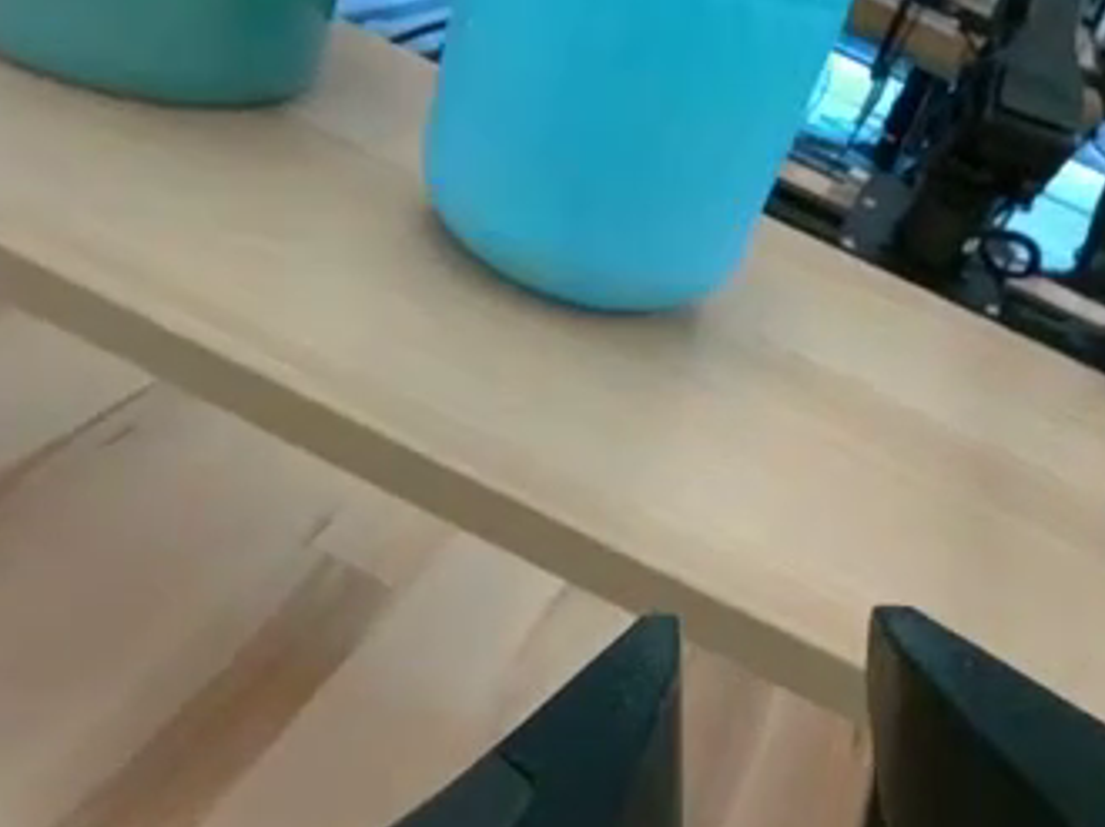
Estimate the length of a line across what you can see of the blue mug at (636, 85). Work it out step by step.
Real size ~ 8.1 cm
Endpoints: (451, 13), (788, 144)
Size in pixels = sqrt((788 - 451)**2 + (144 - 13)**2) = 362 px
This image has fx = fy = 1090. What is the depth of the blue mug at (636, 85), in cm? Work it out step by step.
Depth = focal length * real size / size in pixels = 1090 * 8.1 / 362 = 24.4 cm
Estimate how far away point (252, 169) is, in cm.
26.1
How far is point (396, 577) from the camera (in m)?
0.380
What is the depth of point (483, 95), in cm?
23.9
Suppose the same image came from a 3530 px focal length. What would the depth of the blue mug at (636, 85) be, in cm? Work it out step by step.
Depth = focal length * real size / size in pixels = 3530 * 8.1 / 362 = 79.0 cm
